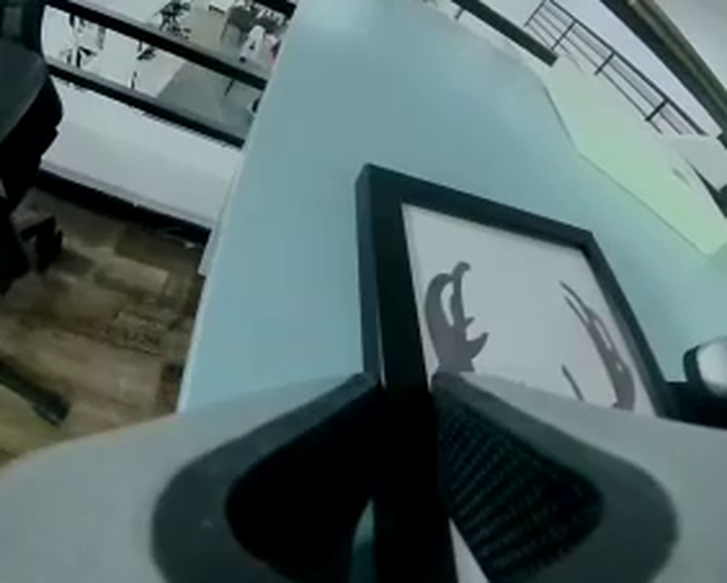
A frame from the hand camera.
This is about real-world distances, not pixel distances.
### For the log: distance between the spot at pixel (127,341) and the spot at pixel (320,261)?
730 mm

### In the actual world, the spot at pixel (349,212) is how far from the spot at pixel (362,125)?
73 mm

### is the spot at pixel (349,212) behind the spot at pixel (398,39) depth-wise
No

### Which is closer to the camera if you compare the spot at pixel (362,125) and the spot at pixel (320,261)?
The spot at pixel (320,261)

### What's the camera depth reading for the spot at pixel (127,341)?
711 mm

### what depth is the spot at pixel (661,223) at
425 mm

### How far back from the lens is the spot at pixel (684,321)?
289 mm

